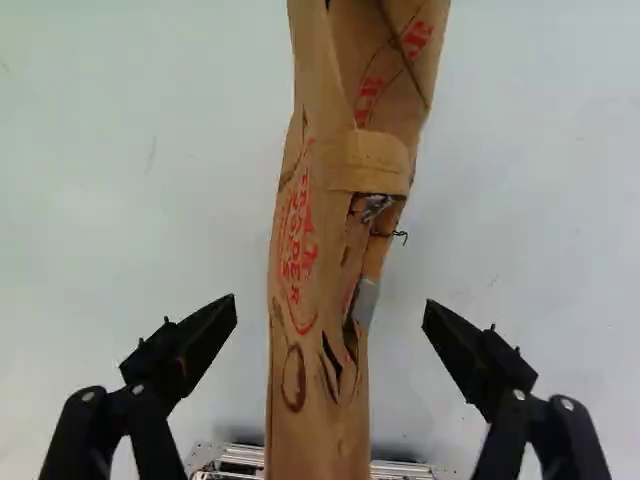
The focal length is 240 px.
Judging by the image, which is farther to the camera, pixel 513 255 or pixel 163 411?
pixel 513 255

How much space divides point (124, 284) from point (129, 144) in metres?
0.238

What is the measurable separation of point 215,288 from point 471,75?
20.57 inches

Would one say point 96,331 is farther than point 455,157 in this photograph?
Yes

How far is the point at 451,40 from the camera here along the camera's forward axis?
1.071ft

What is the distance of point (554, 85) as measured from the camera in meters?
0.339

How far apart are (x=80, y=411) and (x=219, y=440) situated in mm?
575

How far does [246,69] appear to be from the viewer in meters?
0.338

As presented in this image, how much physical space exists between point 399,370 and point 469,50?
538 mm

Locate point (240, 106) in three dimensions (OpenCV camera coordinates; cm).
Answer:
(-13.1, -21.0, 35.0)

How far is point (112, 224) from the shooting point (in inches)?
15.53

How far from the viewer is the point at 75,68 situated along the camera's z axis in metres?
0.335

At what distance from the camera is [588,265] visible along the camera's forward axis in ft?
1.340

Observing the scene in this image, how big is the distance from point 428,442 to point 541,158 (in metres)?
0.594

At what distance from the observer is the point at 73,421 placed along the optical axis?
0.087 metres

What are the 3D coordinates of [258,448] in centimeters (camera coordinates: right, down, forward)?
(-14.8, 41.4, 49.3)

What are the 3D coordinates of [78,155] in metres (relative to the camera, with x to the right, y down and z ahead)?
(-0.396, -0.148, 0.366)

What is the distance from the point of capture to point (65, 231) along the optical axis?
397 millimetres

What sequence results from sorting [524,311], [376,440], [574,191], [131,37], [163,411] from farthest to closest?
1. [376,440]
2. [524,311]
3. [574,191]
4. [131,37]
5. [163,411]

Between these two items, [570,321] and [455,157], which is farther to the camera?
[570,321]

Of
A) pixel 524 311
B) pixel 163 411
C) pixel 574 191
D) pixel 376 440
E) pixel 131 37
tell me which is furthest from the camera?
pixel 376 440

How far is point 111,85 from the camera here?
34.2 centimetres

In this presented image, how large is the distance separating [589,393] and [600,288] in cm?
24.7
